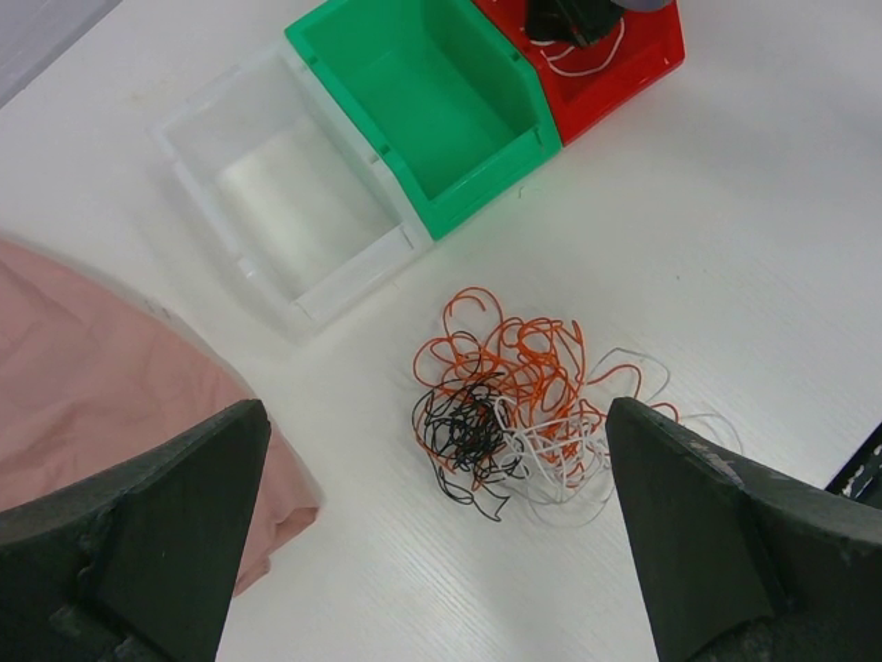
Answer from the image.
<question>Splitting the photo down the middle, which half would be wrong to throw away if the white bin @ (294, 189) is needed, right or left?</question>
<answer>left</answer>
<question>If I poke the white bin @ (294, 189) on its right side, will it slide toward the centre of the photo?</question>
<answer>no</answer>
